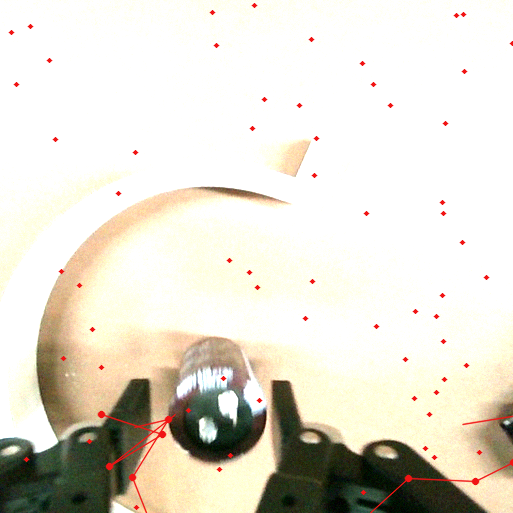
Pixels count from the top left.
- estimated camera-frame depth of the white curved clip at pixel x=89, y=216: 134 millimeters
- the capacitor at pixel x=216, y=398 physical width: 28 millimeters
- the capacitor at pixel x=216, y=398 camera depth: 124 millimeters
